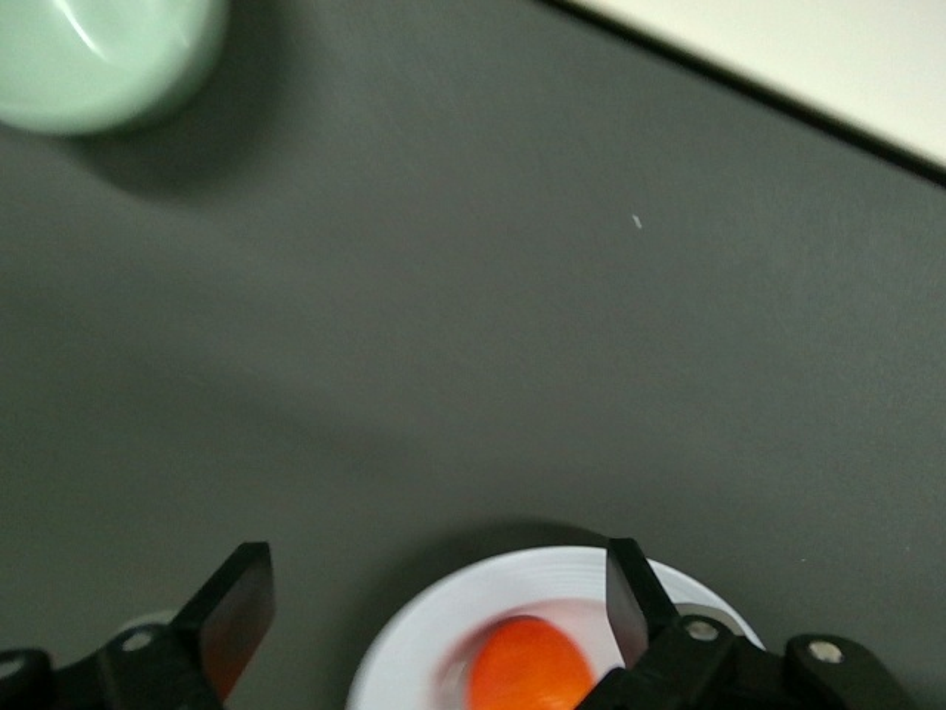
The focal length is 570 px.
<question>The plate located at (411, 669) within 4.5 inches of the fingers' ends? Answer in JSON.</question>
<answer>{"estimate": false}</answer>
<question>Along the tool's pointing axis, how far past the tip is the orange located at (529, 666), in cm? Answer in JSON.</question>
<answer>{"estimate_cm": 9.2}</answer>
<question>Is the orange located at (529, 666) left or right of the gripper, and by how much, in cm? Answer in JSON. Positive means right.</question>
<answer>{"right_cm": 3.4}</answer>
